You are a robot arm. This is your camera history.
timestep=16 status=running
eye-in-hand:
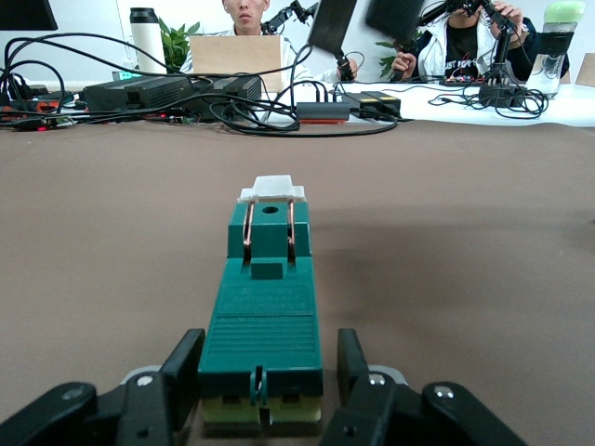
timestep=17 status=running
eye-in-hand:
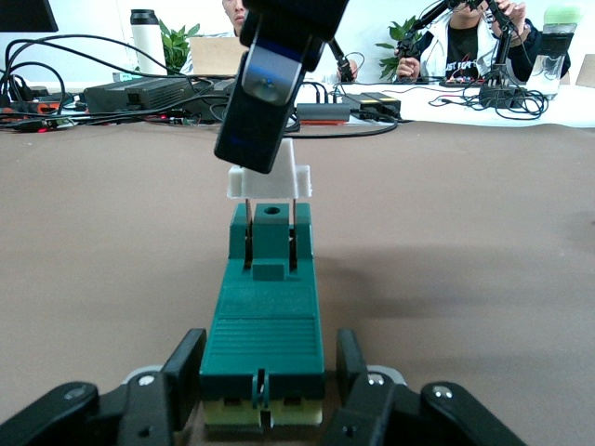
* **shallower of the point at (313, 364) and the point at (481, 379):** point at (313, 364)
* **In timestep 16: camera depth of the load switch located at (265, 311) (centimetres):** 14.9
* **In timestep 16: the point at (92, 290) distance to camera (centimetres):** 21.1
